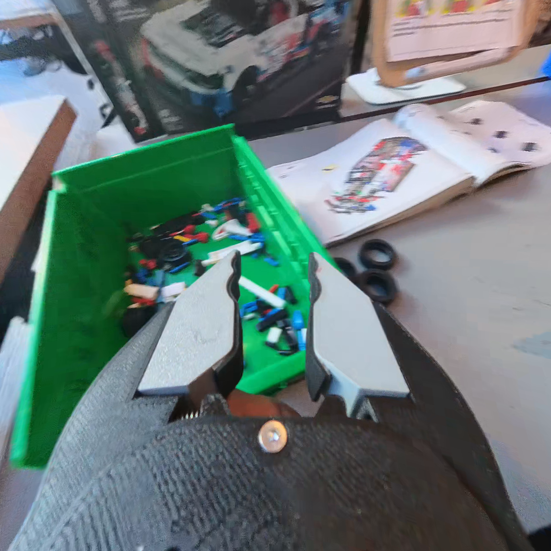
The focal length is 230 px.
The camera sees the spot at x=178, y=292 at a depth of 0.275 metres.
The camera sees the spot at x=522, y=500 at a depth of 0.173 metres.
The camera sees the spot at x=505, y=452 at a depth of 0.188 metres.
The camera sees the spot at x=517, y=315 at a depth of 0.246 metres.
